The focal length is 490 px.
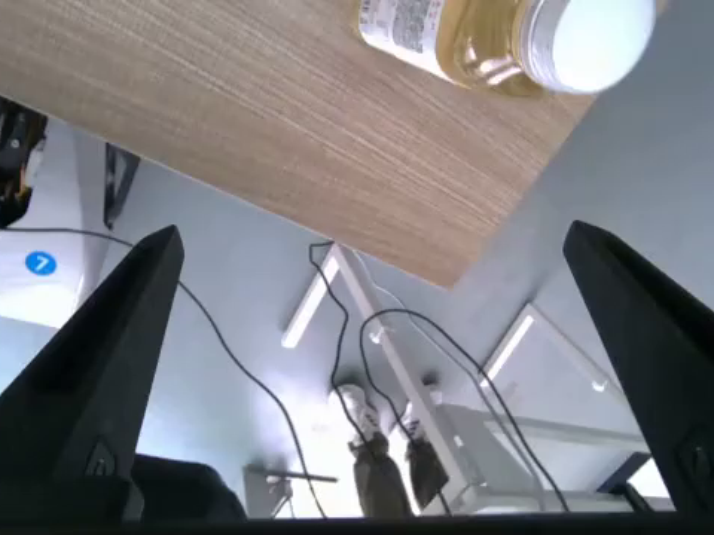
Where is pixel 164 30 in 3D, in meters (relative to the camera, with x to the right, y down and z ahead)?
(-0.115, -0.142, 0.282)

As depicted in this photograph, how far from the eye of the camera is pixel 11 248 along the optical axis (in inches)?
33.32

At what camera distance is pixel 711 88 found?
4.522ft

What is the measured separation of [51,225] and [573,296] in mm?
1512

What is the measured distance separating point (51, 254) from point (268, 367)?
744mm

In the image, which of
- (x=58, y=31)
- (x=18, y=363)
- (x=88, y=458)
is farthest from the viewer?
(x=18, y=363)

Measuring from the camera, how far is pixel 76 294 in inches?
36.15

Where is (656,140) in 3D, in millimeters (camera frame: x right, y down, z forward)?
(848, -362, 1409)

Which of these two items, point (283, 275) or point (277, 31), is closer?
point (277, 31)

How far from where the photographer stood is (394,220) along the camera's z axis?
40.4cm

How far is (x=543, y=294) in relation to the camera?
5.210 feet

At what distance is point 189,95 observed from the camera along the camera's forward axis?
306 millimetres

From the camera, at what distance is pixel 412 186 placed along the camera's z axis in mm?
392

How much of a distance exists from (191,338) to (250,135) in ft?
3.686

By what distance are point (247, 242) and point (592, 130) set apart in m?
0.960

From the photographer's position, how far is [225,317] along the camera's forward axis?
1331 mm

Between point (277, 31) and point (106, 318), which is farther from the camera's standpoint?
point (277, 31)
